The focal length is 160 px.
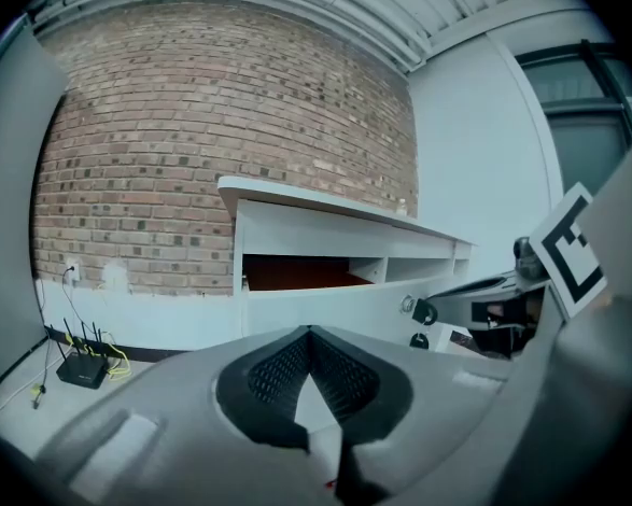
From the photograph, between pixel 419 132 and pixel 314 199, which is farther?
pixel 419 132

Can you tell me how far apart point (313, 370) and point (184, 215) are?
30.43 inches

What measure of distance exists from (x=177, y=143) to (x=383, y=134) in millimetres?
1325

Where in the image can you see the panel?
[325, 303]

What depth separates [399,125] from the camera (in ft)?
3.60

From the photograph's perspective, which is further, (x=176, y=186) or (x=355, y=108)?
(x=355, y=108)

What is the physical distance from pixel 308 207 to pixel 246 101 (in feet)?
2.75

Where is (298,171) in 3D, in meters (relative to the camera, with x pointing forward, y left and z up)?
(0.779, 0.087, 0.420)

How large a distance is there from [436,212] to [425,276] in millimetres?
761

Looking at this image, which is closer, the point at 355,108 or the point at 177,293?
the point at 177,293

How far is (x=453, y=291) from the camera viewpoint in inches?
5.95

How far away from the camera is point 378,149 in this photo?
1.01 m

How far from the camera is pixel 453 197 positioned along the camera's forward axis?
3.316 feet

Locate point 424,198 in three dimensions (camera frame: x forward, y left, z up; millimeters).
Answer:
(1231, -952, 466)

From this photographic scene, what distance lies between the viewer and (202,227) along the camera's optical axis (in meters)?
0.62

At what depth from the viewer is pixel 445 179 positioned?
1052mm

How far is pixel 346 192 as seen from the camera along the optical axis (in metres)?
0.93

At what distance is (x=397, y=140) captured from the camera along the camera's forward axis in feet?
3.60
